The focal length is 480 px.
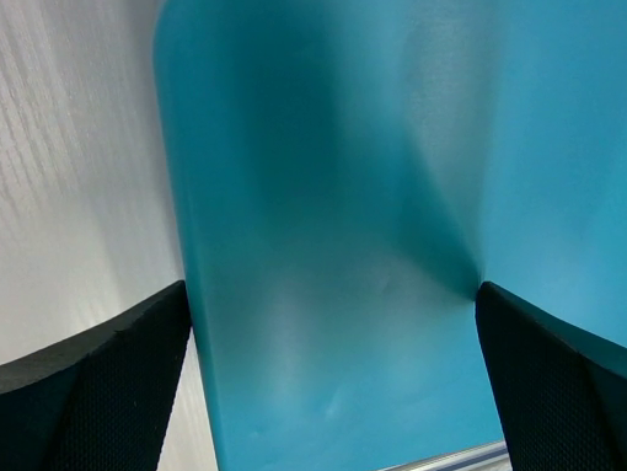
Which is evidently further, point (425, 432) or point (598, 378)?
point (425, 432)

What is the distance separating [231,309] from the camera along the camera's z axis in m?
0.13

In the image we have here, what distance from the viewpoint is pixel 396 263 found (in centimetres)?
13.2

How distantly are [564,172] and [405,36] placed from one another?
65 mm

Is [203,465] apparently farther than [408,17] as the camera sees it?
Yes

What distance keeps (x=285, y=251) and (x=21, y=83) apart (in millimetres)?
96

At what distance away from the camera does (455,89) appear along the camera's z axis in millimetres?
110

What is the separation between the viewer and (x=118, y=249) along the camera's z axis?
0.18m

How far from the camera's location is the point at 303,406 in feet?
0.51

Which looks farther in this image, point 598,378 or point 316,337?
point 316,337

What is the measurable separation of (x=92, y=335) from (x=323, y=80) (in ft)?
0.24

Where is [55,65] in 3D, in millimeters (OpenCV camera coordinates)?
(-76, -50, 147)

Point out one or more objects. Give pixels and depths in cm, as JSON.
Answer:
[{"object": "box lid", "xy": [417, 187], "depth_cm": 12.2}]

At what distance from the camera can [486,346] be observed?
0.14 metres

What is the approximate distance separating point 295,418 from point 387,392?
3.2cm

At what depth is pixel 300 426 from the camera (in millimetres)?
159

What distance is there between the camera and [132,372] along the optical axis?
0.358ft

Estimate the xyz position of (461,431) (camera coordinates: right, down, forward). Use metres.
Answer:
(0.058, 0.076, 0.184)
